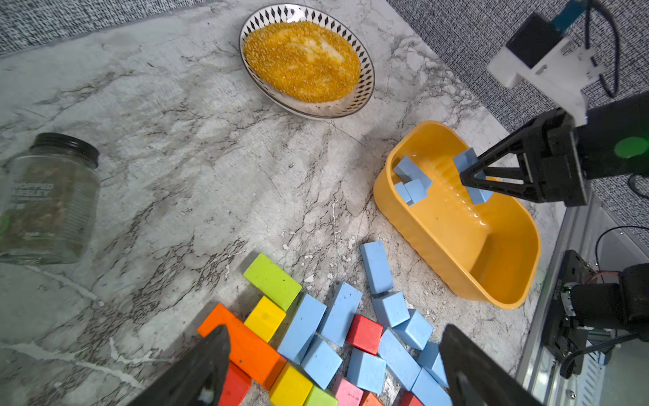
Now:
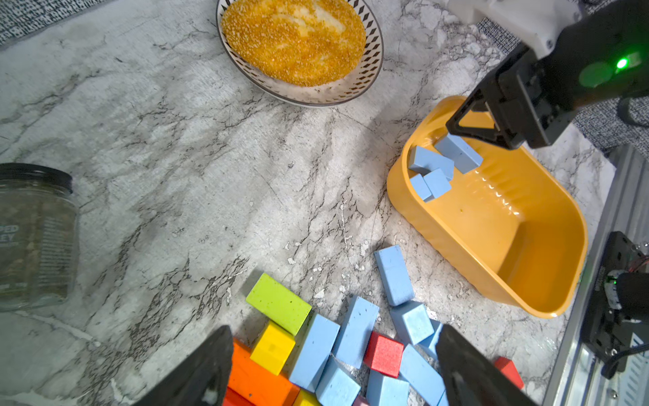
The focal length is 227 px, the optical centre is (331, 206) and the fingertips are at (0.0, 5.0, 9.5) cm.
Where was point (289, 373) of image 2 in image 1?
[277, 345]
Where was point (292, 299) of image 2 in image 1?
[285, 278]
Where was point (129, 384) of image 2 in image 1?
[126, 344]
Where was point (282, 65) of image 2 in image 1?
[291, 82]
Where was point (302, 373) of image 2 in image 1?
[289, 346]
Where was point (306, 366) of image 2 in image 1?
[293, 340]
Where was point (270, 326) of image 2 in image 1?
[264, 297]
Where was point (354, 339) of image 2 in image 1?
[338, 319]
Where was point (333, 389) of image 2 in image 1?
[318, 359]
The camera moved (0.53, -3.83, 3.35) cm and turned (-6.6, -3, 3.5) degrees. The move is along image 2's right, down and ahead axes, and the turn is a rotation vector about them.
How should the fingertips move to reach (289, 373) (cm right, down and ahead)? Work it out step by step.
Match in image 1: (277, 345)
Lens distortion: small
Without the rotation = (277, 345) rotated by (6.6, 3, -3.5) degrees = (299, 313)
Shift in y = 313 - 373 = -60 px
Pixels from centre = 313 - 206 = 107 px
Depth = (focal length · move down - pixels from centre · move ahead) / shift = (227 · (-3.83) - 107 · 3.35) / (-60) = (-869.41 - 358.45) / (-60) = -1227.86 / (-60) = 20.5 cm
Right of the camera ≈ -3.8 cm
Down from the camera ≈ 14.1 cm
Offset = (right, down, depth) - fingertips = (-3.8, 14.1, 20.5) - (0.0, 5.0, 9.5) = (-3.8, 9.1, 11.0) cm
Between the fingers? no
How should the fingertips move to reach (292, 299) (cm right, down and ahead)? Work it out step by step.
Match in image 1: (285, 278)
Lens distortion: small
Without the rotation = (285, 278) rotated by (6.6, 3, -3.5) degrees = (302, 252)
Shift in y = 252 - 299 = -47 px
Pixels from centre = 252 - 206 = 46 px
Depth = (focal length · move down - pixels from centre · move ahead) / shift = (227 · (-3.83) - 46 · 3.35) / (-47) = (-869.41 - 154.1) / (-47) = -1023.51 / (-47) = 21.8 cm
Right of the camera ≈ -3.7 cm
Down from the camera ≈ 8.4 cm
Offset = (right, down, depth) - fingertips = (-3.7, 8.4, 21.8) - (0.0, 5.0, 9.5) = (-3.7, 3.4, 12.3) cm
Between the fingers? no
